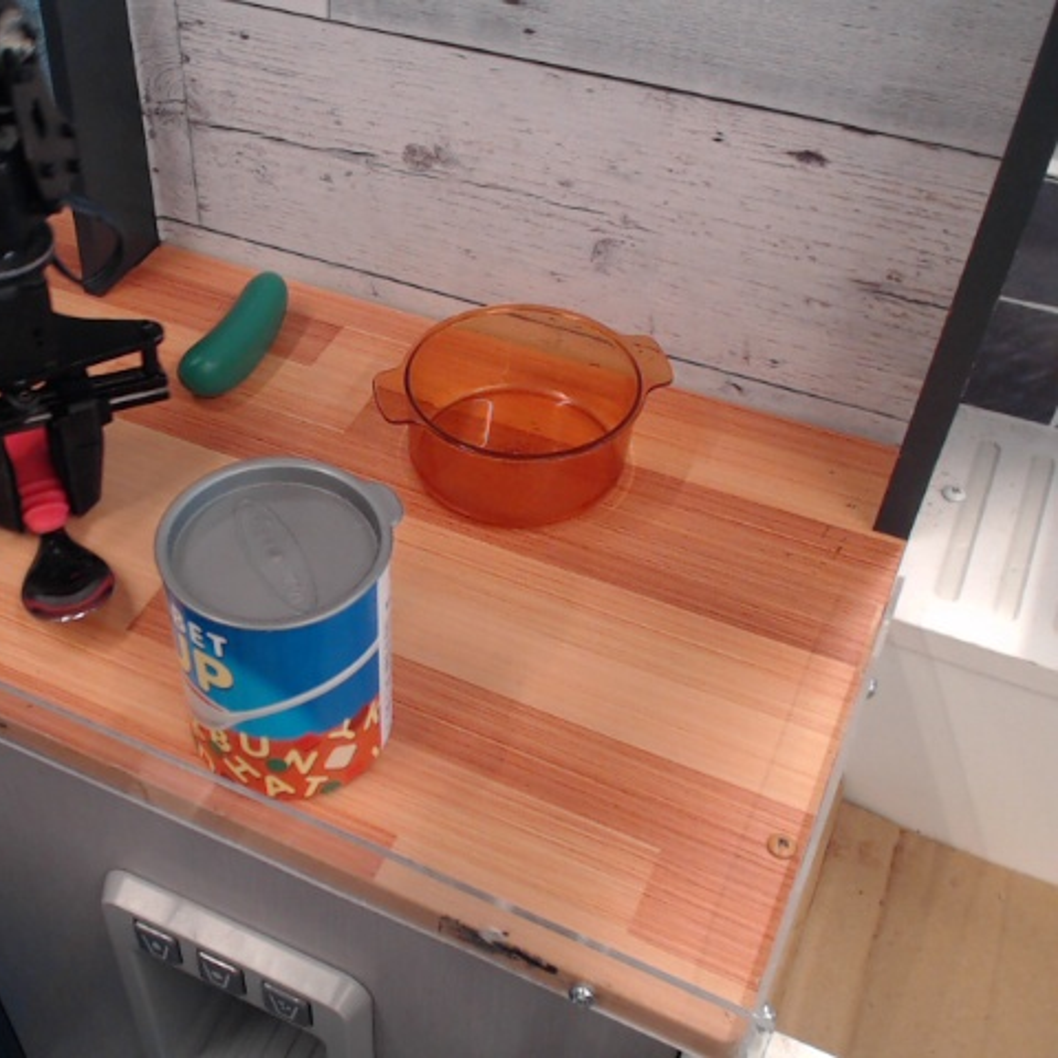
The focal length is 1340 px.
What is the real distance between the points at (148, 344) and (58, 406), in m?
0.039
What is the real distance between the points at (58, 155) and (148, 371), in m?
0.089
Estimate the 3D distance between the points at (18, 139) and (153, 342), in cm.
9.6
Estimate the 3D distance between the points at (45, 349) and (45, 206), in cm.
5.3
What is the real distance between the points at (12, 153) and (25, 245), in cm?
3.0
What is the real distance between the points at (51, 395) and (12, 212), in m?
0.082
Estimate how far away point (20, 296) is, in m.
0.423
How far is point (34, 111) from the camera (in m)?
0.383
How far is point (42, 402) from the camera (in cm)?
46.2
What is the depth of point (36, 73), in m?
0.381
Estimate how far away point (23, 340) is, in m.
0.435
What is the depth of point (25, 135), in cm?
37.9
